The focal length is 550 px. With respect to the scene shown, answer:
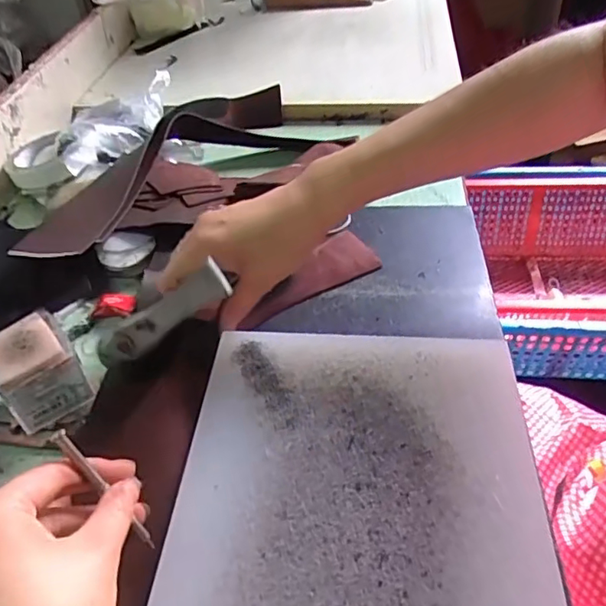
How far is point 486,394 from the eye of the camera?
34.1 cm

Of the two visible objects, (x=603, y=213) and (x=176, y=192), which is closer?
(x=176, y=192)

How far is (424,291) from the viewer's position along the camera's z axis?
1.504 ft

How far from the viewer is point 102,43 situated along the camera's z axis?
2.696 ft

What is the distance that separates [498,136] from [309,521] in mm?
282

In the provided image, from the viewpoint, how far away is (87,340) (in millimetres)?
469

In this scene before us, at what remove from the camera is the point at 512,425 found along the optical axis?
32.4 cm

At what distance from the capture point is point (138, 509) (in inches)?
11.69

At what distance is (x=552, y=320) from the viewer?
63.4 centimetres

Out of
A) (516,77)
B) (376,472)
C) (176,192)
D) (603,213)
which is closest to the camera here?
(376,472)

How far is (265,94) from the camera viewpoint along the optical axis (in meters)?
0.73

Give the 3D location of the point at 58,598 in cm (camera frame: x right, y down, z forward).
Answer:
(-9.0, 10.9, 20.2)

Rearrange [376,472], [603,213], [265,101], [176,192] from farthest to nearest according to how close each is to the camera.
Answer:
[603,213] → [265,101] → [176,192] → [376,472]

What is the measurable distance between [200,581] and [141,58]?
2.772 feet

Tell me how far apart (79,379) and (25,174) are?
0.31 meters

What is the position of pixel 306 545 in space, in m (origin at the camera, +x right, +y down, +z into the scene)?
(0.002, 0.125, 0.282)

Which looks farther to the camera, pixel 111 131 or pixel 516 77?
pixel 111 131

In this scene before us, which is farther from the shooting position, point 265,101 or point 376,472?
point 265,101

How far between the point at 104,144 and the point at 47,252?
178mm

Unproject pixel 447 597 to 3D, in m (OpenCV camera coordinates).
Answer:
(0.069, 0.140, 0.259)

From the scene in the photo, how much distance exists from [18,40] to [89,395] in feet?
5.15

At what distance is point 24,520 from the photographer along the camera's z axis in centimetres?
22.6

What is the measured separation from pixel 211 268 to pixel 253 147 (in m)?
0.42
